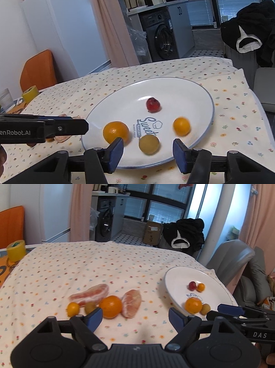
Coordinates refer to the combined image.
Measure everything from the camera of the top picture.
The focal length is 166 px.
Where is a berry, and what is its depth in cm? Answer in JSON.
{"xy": [153, 104], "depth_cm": 28.6}
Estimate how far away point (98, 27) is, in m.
1.17
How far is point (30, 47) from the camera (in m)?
1.18
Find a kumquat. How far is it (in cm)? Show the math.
Pixel: (181, 126)
Endpoints: (178, 117), (185, 136)
Apparent span = sqrt((185 - 178)^2 + (136 - 117)^2) = 20 px
Actual span: about 2.8 cm
Distance = focal length * actual span / apparent span = 166 * 2.8 / 20 = 23.2 cm
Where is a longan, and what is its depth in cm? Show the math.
Pixel: (149, 144)
Endpoints: (144, 135), (154, 154)
Apparent span = sqrt((154 - 144)^2 + (154 - 135)^2) = 21 px
Actual span: about 2.8 cm
Distance = focal length * actual span / apparent span = 166 * 2.8 / 21 = 22.1 cm
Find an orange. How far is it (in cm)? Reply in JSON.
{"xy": [116, 131], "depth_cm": 23.4}
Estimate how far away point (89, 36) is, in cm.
112.5
